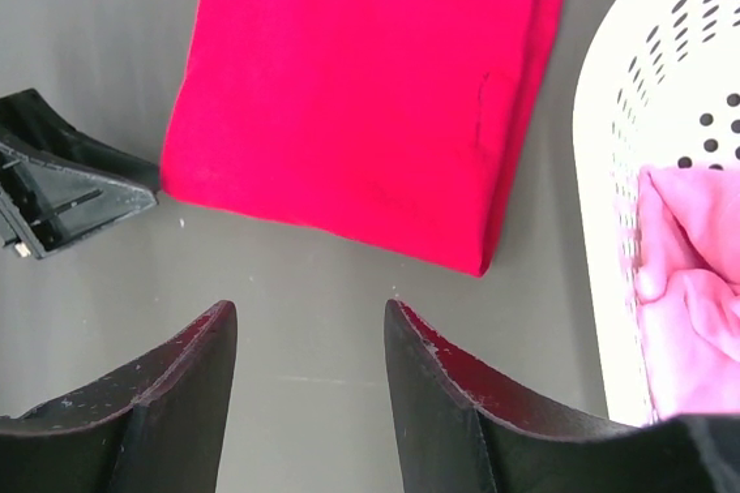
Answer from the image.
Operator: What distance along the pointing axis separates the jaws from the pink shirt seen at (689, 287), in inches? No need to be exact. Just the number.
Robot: 1
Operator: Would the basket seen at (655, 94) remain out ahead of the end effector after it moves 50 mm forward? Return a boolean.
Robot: True
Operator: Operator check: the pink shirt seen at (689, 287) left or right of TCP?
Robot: right
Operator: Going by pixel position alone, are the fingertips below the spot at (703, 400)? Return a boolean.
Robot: False
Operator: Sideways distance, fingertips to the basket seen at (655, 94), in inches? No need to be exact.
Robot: 6 right
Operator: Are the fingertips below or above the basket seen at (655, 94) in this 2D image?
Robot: Below
